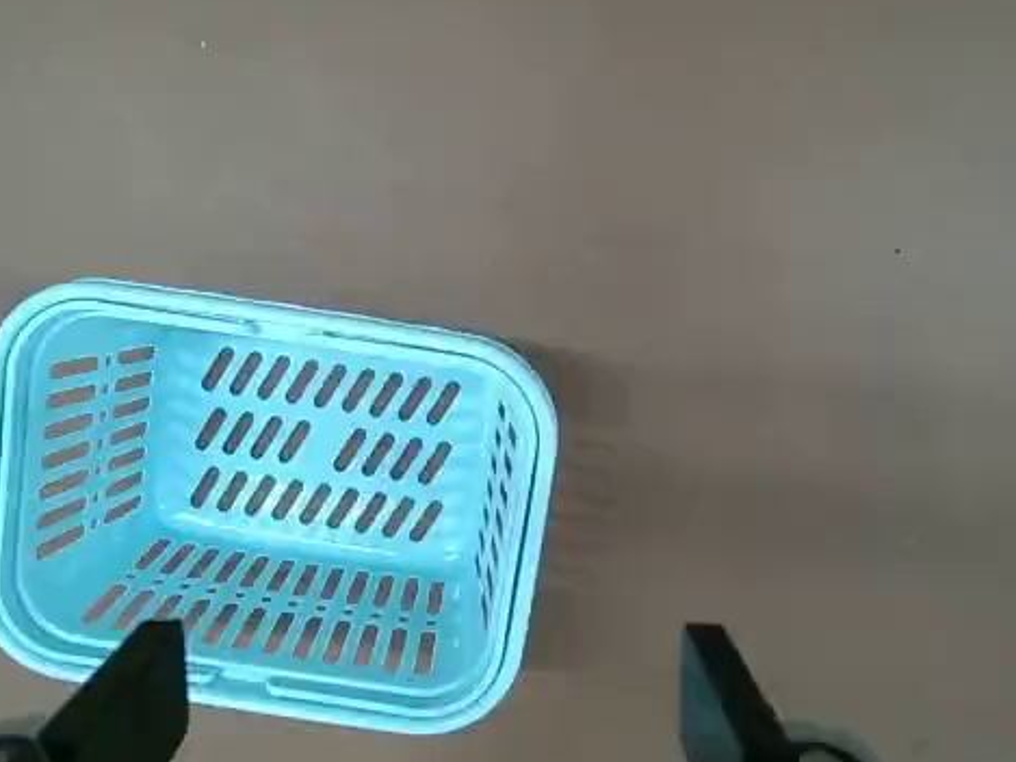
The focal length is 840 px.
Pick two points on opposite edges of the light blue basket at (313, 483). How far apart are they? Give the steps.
Real size ≈ 23.5 cm
Edge pixels: (227, 704), (286, 306)
Size in the image = √((286 - 227)² + (704 - 306)²) = 402 px
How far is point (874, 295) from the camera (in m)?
0.62
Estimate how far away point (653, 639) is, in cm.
66.2
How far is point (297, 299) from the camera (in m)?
0.64
